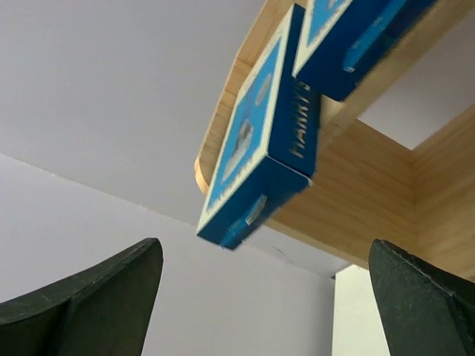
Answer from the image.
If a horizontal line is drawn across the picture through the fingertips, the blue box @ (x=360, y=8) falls above it.
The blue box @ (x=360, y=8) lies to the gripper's right.
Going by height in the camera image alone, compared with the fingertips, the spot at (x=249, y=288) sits lower.
